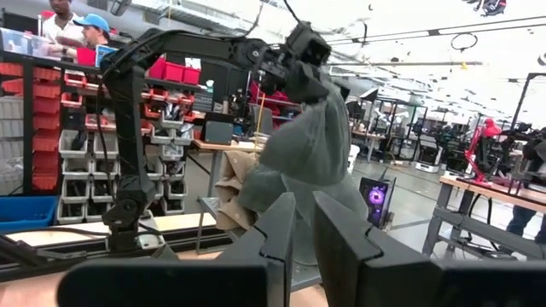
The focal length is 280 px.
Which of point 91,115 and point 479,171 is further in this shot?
point 479,171

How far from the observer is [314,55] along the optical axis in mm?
486

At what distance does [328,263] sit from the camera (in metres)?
0.081

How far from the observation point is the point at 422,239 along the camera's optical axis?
10.081ft

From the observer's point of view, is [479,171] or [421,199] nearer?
[479,171]

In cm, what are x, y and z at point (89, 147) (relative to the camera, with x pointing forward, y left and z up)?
(194.8, 132.9, 5.2)

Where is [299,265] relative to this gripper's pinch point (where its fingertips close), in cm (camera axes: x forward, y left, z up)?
(31.5, -2.8, -15.3)

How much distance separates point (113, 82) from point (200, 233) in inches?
14.39

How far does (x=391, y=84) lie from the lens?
5.623 meters

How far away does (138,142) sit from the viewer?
0.541 metres

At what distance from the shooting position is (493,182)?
2346mm

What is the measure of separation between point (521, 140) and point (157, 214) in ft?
9.892

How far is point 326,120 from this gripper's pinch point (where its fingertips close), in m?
0.303

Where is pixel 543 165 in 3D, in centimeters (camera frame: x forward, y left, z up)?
(207.6, -206.4, -8.2)

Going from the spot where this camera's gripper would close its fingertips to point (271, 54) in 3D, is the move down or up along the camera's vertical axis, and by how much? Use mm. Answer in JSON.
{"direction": "up", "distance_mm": 183}

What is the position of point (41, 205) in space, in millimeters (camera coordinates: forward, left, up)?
(1990, 1713, -373)

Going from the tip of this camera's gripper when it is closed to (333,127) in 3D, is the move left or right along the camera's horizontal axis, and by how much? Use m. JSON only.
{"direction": "right", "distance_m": 0.076}

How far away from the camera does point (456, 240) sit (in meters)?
2.503

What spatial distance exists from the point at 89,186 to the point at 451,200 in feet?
10.037

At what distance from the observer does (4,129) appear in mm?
2061

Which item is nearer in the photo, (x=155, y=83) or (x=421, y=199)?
(x=155, y=83)

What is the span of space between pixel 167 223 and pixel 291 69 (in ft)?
1.766

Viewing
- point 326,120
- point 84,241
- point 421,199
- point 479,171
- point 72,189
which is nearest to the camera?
point 326,120

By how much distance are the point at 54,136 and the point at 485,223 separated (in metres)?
3.502

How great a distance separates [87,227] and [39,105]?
2.015m

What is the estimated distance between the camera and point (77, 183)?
1.965 meters

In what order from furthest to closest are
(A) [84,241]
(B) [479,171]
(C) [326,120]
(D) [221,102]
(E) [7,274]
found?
1. (D) [221,102]
2. (B) [479,171]
3. (A) [84,241]
4. (E) [7,274]
5. (C) [326,120]
